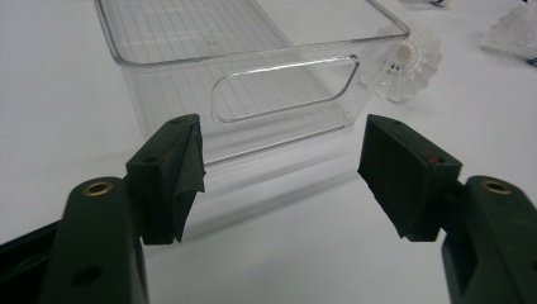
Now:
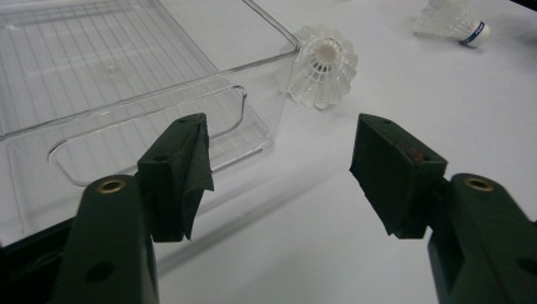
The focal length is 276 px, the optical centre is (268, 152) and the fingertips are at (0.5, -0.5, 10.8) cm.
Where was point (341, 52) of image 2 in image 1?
[417, 52]
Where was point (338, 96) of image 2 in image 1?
[413, 92]
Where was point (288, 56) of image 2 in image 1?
[398, 38]
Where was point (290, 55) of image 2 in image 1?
[400, 37]
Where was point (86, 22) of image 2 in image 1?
[178, 2]
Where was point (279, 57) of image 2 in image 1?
[391, 38]
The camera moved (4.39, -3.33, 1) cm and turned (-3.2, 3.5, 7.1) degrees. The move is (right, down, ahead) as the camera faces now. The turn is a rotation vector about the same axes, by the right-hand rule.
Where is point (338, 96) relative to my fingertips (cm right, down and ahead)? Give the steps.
In image 1: (413, 92)
Lens distortion: small
Corrected for the turn = (413, 92) rotated by (3.2, -3.5, -7.1) degrees = (385, 61)
Shift in x = 385 − 338 = 47 px
Pixels from centre = 385 − 268 = 117 px
Depth = (focal length × move right − pixels from centre × move ahead) ÷ shift = (276 × 4.39 − 117 × 1) ÷ 47 = (1211.64 − 117) ÷ 47 = 1094.64 ÷ 47 = 23.3 cm
Right of the camera = (x − centre x) × depth ÷ focal length = (338 − 268) × 23.3 ÷ 276 = 5.9 cm
Down from the camera = (y − centre y) × depth ÷ focal length = (96 − 152) × 23.3 ÷ 276 = -4.7 cm
Offset = (right, down, depth) − fingertips = (5.9, -4.7, 23.3) − (0.5, -0.5, 10.8) = (5.4, -4.2, 12.5) cm
Would closing now pinch that exact spot? no
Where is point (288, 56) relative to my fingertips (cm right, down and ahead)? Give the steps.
In image 1: (398, 38)
Lens distortion: small
Corrected for the turn = (398, 38) rotated by (3.2, -3.5, -7.1) degrees = (365, 8)
Shift in x = 365 − 288 = 77 px
Pixels from centre = 365 − 268 = 97 px
Depth = (focal length × move right − pixels from centre × move ahead) ÷ shift = (276 × 4.39 − 97 × 1) ÷ 77 = (1211.64 − 97) ÷ 77 = 1114.64 ÷ 77 = 14.5 cm
Right of the camera = (x − centre x) × depth ÷ focal length = (288 − 268) × 14.5 ÷ 276 = 1.1 cm
Down from the camera = (y − centre y) × depth ÷ focal length = (56 − 152) × 14.5 ÷ 276 = -5.0 cm
Offset = (right, down, depth) − fingertips = (1.1, -5.0, 14.5) − (0.5, -0.5, 10.8) = (0.6, -4.5, 3.7) cm
Would closing now pinch that exact spot? no
